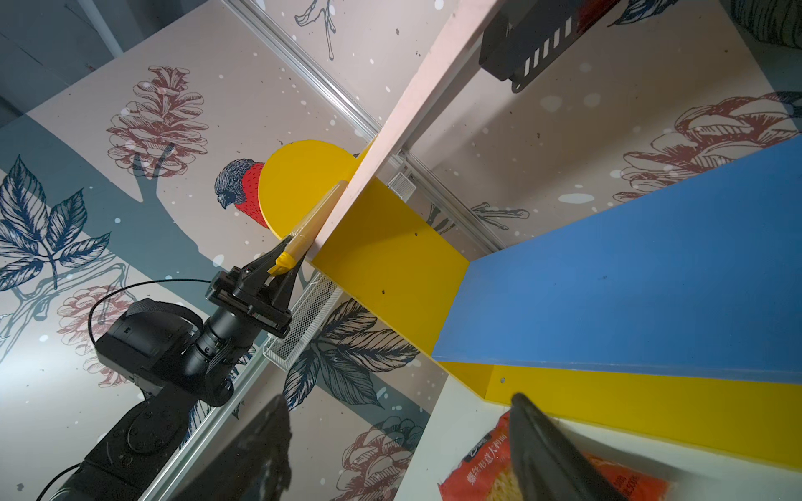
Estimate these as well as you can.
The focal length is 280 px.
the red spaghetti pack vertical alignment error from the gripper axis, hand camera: 32.2 cm down
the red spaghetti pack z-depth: 36.2 cm
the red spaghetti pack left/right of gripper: right
